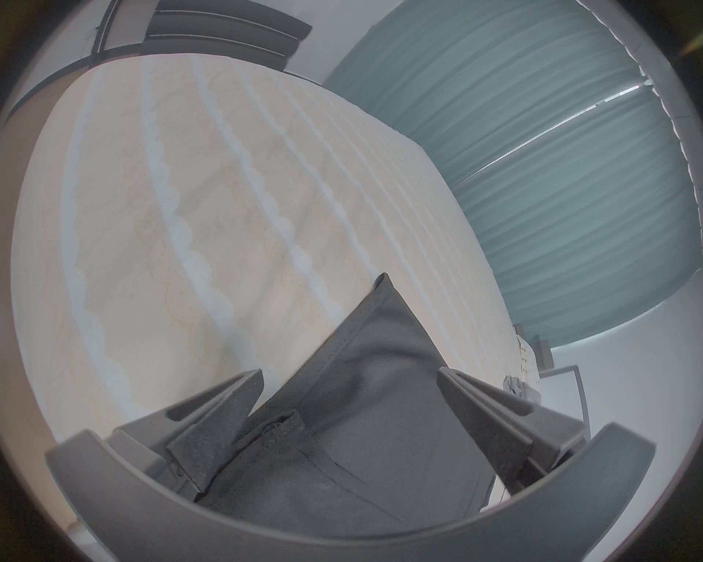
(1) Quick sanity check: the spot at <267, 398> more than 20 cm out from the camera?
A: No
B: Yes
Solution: A
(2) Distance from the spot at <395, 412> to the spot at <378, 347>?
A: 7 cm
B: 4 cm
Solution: A
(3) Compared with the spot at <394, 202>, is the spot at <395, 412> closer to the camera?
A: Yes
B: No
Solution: A
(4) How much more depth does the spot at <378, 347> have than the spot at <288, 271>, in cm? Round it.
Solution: 3 cm
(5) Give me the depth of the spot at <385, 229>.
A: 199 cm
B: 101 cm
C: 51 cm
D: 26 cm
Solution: D
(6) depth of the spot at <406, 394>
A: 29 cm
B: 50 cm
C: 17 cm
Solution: C
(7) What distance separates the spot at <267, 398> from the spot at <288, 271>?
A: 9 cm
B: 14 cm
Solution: A
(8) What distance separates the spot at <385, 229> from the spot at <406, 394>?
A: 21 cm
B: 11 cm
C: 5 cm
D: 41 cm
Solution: A
